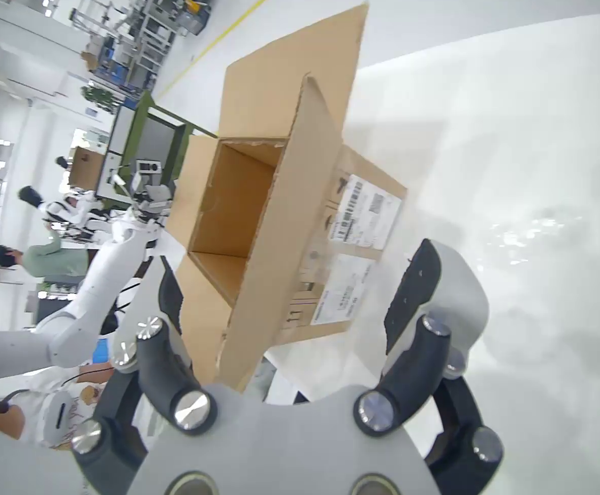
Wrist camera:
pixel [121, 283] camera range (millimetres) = 574
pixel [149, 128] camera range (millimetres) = 1624
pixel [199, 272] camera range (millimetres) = 429
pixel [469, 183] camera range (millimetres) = 288
